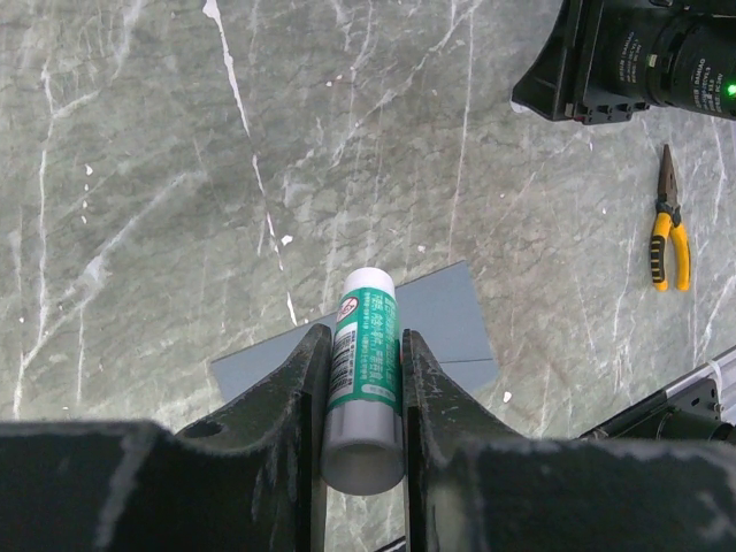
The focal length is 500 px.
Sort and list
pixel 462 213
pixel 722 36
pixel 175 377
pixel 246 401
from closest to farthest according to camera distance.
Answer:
pixel 246 401 → pixel 722 36 → pixel 175 377 → pixel 462 213

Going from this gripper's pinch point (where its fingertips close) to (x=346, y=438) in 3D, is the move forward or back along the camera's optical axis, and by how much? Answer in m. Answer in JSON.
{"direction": "back", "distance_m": 0.044}

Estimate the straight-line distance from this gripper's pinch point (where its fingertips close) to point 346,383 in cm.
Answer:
3.1

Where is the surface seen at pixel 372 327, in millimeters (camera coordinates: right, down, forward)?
(1, 14, 137)

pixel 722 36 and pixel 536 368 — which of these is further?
pixel 536 368

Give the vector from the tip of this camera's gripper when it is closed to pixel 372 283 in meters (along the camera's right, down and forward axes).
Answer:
(0.000, -0.016, 0.008)

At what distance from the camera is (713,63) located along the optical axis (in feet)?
0.882

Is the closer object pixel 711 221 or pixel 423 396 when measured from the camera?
pixel 423 396

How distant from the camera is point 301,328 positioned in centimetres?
36.6

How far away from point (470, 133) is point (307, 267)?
18.9cm

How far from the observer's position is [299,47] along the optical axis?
14.37 inches

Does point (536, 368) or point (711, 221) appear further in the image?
point (711, 221)

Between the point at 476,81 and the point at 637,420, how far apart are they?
0.390 metres

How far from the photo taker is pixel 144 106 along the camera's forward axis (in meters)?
0.322

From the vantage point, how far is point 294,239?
364 mm

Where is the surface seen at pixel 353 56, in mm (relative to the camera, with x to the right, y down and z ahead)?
(-11, -168, 383)

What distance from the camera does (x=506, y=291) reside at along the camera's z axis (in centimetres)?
44.6

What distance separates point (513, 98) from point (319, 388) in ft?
1.290

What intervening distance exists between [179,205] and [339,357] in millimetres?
242

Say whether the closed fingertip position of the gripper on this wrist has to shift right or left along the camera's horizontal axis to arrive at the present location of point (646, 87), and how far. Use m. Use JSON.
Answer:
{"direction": "right", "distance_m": 0.181}

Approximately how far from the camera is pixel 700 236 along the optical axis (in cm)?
57.2

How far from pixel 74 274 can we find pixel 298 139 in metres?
0.171

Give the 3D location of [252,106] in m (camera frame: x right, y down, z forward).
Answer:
(-0.080, -0.118, 0.351)

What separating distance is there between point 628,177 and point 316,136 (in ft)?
1.145

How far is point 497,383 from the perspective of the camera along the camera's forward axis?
44.2 cm

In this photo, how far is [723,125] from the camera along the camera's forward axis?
592mm

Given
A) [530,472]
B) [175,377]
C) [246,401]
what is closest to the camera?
[530,472]
